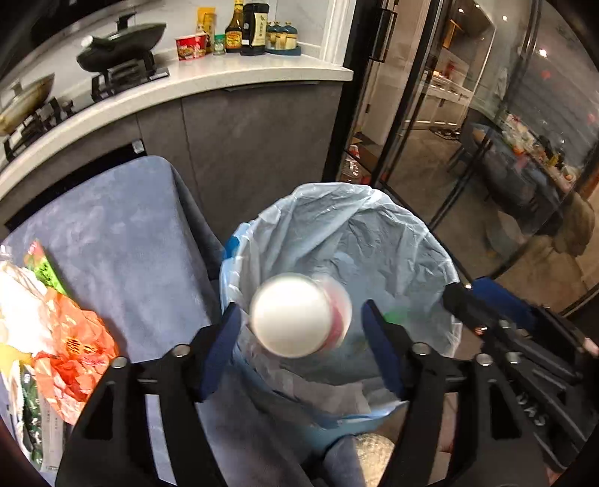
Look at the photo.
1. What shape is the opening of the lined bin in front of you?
The bin's opening is roughly round.
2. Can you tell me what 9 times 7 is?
It's 63.
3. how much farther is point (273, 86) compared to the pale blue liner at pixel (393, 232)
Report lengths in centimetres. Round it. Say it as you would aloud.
twenty-four centimetres
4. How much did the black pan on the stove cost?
I can't tell its price from a photo.
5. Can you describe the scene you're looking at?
I'm in a kitchen, looking down at a bin with a plastic liner, and a blurry white object is over its opening. To the left is a table with a blue-grey cloth and a pile of crumpled packaging on it. Behind are a curved counter with pans on a stove and some bottles, and glass-paneled doors on the right.
